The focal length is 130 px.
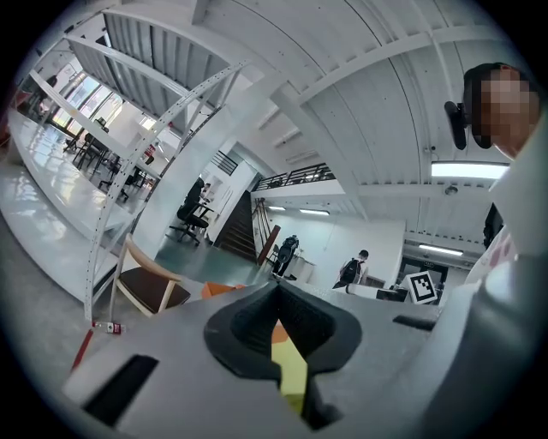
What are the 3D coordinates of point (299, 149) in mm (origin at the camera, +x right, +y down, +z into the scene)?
(1337, -3886, 6775)

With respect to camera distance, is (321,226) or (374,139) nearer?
(374,139)

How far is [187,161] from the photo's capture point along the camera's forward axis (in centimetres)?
86.9

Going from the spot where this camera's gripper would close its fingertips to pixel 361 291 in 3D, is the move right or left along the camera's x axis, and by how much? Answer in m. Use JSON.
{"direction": "right", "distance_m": 0.164}

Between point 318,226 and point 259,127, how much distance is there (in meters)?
6.656

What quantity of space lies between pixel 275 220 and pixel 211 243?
336.3cm

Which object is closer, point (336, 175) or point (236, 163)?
point (336, 175)

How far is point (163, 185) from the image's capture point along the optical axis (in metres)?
0.792

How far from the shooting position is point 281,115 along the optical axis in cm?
535.1

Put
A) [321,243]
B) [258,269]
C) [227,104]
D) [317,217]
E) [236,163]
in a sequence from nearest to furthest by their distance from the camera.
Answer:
[227,104]
[258,269]
[321,243]
[317,217]
[236,163]

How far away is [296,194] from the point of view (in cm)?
392.2

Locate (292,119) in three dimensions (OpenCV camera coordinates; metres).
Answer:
(0.241, -1.423, 1.596)

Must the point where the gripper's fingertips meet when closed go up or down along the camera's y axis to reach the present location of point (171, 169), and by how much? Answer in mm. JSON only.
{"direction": "up", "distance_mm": 431}

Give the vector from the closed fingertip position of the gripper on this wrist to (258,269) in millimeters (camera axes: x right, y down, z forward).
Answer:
(-457, 1273, 3050)

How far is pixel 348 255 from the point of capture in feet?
10.138

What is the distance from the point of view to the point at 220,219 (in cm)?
316.3

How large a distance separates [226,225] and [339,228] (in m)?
3.168

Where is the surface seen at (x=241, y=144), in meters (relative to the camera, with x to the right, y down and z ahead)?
(-1.897, -4.131, 6.561)

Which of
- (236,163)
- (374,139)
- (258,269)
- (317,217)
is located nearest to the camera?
(374,139)

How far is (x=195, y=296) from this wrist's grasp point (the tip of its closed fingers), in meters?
1.308

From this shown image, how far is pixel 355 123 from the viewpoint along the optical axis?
1.391m

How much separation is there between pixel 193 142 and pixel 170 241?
1.561 metres

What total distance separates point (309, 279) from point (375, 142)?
3571 millimetres

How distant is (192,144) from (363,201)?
10.921ft

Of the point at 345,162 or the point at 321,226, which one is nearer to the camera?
the point at 345,162

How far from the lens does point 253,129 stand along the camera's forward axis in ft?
21.809

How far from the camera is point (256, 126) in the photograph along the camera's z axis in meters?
6.698
